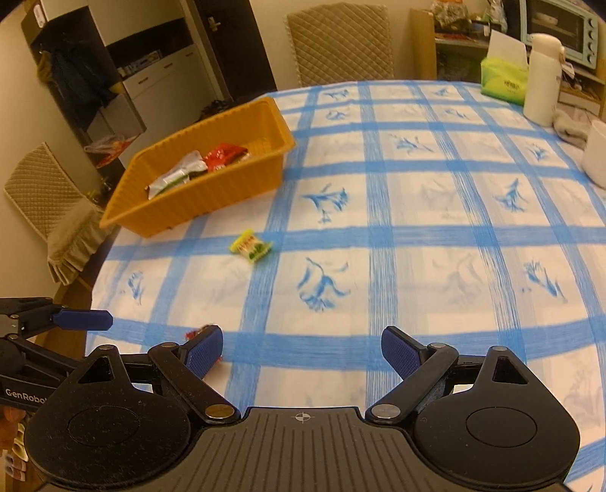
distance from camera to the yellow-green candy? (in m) 0.288
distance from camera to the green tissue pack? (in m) 0.381
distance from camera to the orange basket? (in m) 0.341
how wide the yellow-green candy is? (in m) 0.025
